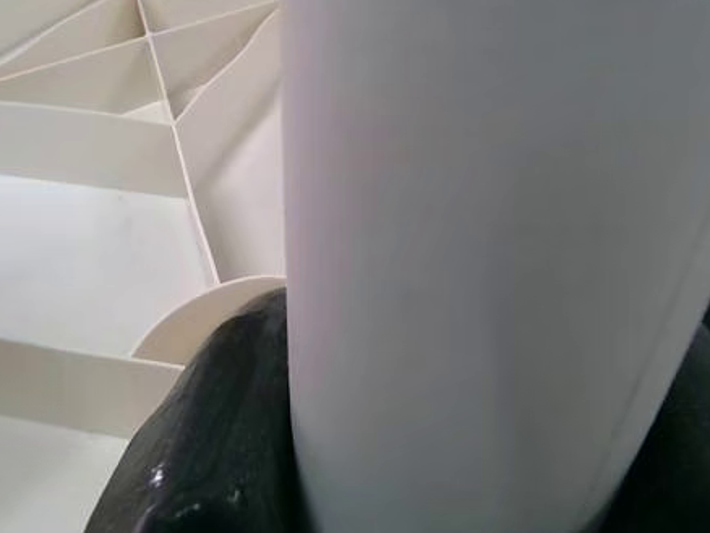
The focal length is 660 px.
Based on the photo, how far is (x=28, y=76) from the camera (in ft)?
0.929

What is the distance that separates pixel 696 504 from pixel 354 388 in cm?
3.1

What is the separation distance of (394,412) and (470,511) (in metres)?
0.011

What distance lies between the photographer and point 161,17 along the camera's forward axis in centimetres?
38.1

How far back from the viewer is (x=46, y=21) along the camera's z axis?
0.361m

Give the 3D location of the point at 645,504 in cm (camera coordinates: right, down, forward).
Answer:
(2.7, 2.2, 6.0)

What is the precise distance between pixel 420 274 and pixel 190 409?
0.084 ft

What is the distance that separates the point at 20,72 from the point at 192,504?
0.954 feet

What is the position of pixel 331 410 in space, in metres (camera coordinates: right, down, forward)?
(-0.002, 0.013, 0.059)

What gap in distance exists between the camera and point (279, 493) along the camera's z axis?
0.062 meters

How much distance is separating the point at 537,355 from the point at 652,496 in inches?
0.85

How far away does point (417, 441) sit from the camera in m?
0.055

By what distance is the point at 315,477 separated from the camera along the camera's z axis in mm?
63

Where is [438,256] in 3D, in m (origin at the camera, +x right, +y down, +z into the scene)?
(0.006, -0.001, 0.049)

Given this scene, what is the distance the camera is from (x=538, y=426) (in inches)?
2.08

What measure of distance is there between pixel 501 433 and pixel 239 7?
38.0cm

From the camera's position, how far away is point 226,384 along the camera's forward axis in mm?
62

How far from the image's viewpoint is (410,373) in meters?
0.053
